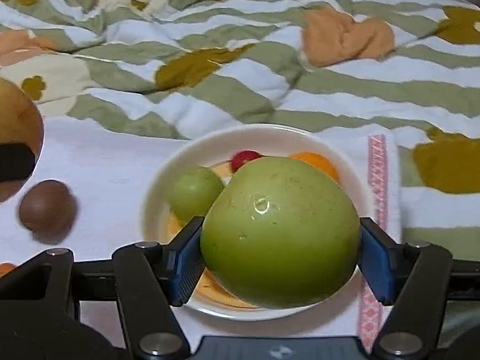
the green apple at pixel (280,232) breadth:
4.6 cm
